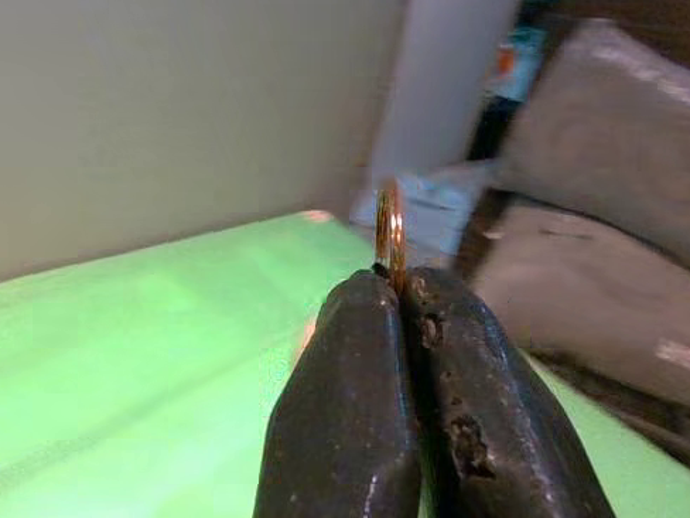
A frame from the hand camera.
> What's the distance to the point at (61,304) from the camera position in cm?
43.4 cm
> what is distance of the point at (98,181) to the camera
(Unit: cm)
44.1 cm
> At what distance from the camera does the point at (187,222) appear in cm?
52.8 cm
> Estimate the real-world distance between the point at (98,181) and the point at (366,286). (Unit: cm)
41.3 cm
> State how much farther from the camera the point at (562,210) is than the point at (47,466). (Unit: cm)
47.2 cm
